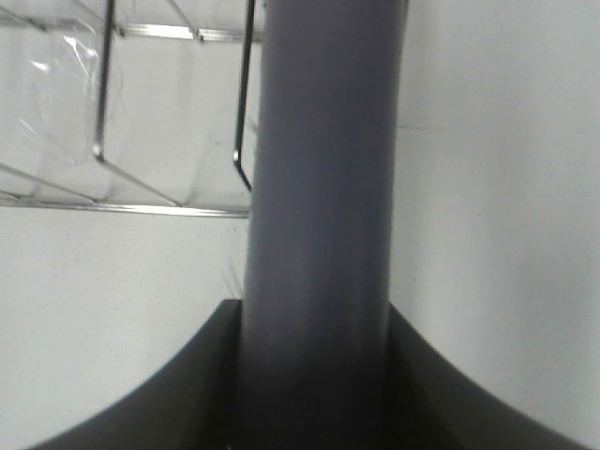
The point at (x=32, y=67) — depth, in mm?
233
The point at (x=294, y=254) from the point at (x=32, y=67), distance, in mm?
210
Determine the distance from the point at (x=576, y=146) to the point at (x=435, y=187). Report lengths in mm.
73
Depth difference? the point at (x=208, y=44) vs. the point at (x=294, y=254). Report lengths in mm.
147
